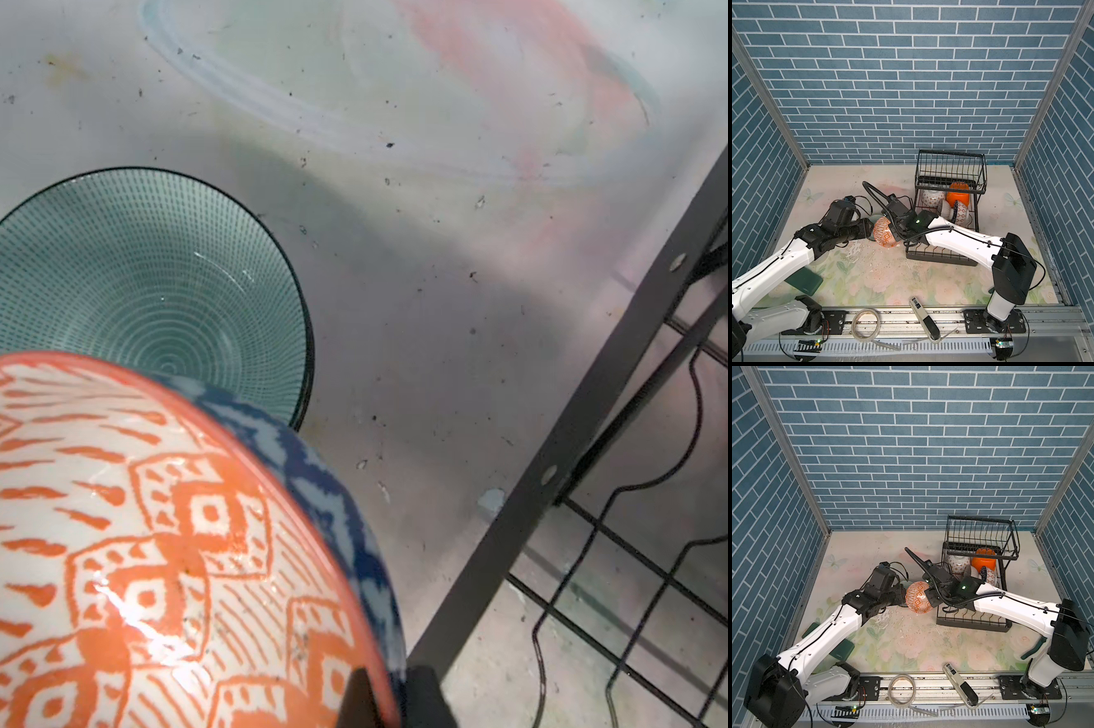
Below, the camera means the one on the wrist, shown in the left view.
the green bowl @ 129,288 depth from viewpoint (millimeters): 219
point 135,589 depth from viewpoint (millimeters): 143
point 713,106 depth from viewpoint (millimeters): 299
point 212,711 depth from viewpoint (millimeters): 139
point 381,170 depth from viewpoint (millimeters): 283
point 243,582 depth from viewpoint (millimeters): 140
